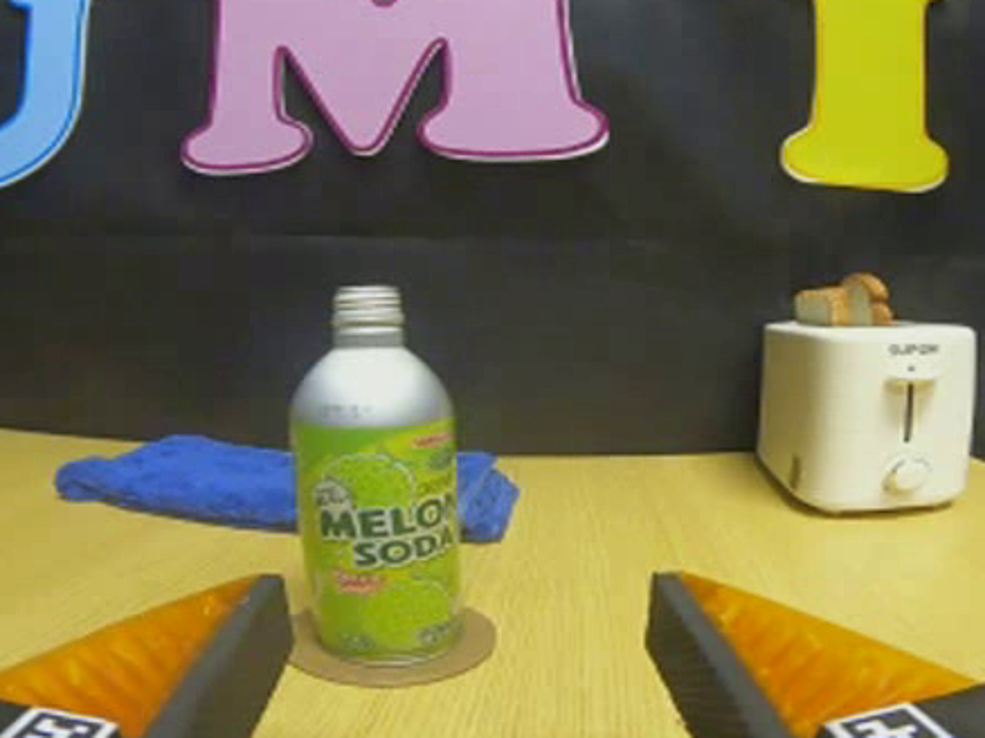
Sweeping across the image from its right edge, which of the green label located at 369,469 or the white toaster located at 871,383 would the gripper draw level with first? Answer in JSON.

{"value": "the white toaster"}

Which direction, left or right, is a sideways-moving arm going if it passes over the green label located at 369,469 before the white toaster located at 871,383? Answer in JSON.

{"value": "right"}

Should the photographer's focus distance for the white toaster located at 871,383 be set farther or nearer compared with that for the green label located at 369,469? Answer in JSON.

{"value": "farther"}

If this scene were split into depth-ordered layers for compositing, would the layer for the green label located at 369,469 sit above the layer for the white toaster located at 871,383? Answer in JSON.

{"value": "yes"}

